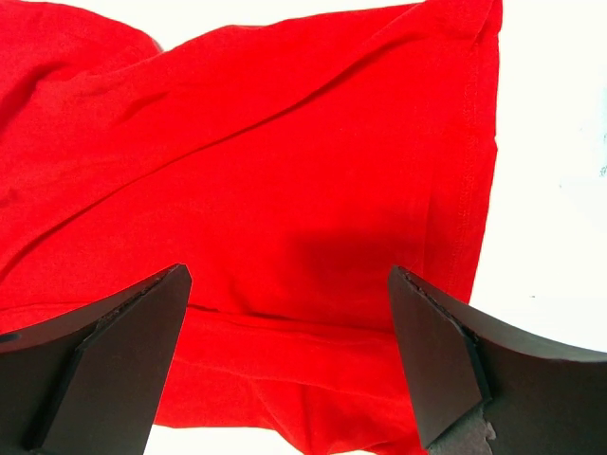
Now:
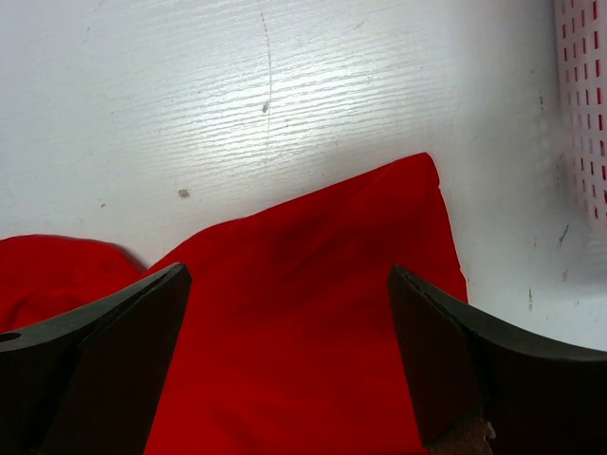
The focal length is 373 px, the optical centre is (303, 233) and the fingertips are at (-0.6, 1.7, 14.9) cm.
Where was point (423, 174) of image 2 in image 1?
[480, 16]
